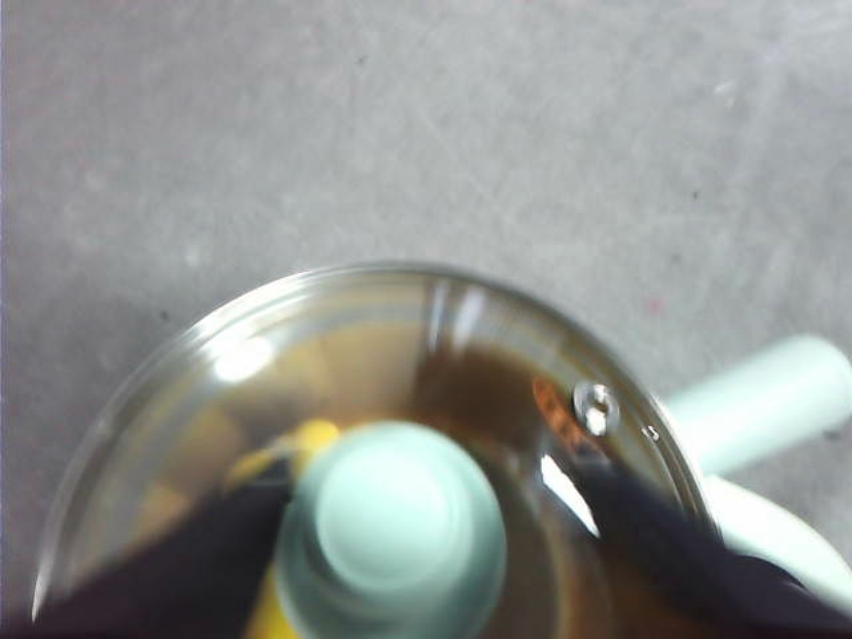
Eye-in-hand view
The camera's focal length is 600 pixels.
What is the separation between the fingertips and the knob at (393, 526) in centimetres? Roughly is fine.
roughly 2 cm
